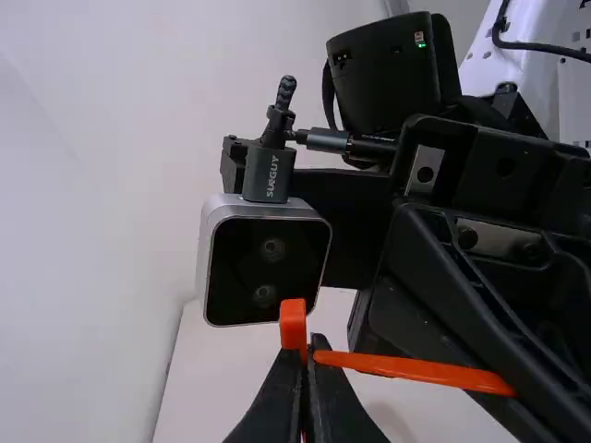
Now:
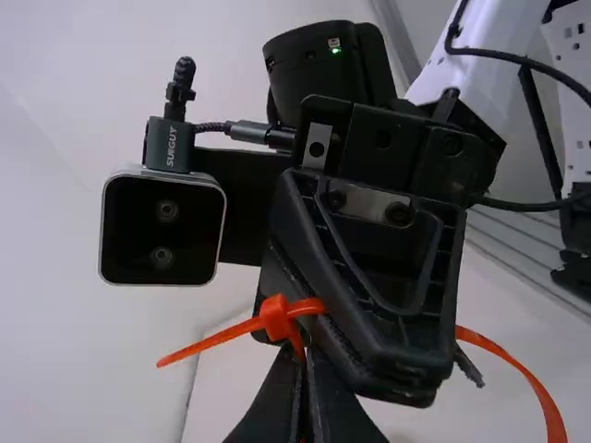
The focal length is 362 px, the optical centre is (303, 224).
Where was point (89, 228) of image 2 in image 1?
[75, 187]
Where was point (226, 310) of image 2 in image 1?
hidden
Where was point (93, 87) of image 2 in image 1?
[88, 39]
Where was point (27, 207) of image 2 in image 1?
[13, 159]
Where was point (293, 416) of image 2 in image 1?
on the gripper
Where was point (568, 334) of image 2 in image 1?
hidden
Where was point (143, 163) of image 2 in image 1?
moved
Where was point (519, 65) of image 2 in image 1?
moved
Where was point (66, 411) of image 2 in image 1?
[51, 366]
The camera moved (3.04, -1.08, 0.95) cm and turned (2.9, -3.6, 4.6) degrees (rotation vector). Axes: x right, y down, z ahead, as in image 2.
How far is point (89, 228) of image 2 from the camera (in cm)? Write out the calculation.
In image 1: (75, 187)
Lens distortion: small
Corrected for the turn = (75, 187) rotated by (-2.9, 3.6, -4.6) degrees = (105, 223)
Shift in x = 105 − 89 = 16 px
Pixels from centre = 105 − 303 = -198 px
Depth = (focal length × move right − pixels from centre × move ahead) / shift = (362 × 3.04 − (-198) × 0.95) / 16 = (1100.48 − (-188.1)) / 16 = 1288.58 / 16 = 80.5 cm
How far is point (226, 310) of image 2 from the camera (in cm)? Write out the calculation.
In image 1: hidden, so can't triangulate
Estimated depth ≈ 97.8 cm
